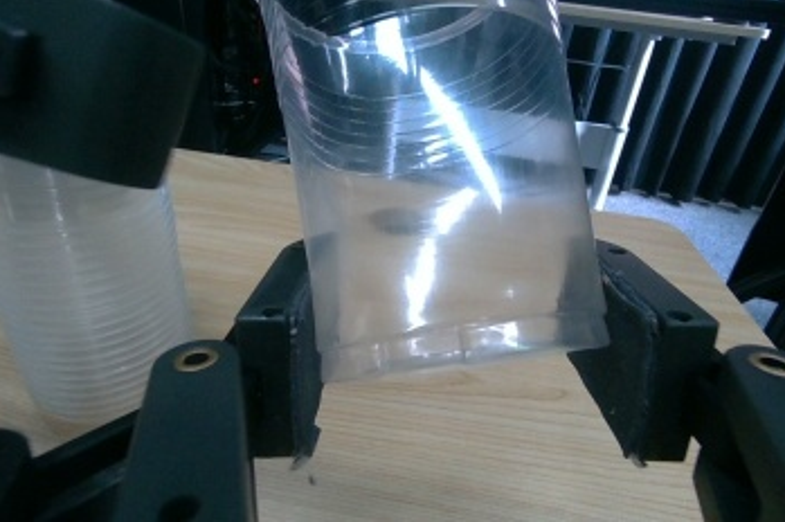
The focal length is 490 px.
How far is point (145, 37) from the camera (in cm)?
6.3
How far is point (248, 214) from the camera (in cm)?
38.5
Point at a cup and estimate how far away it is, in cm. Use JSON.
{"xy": [432, 194], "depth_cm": 7.4}
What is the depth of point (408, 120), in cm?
7.4
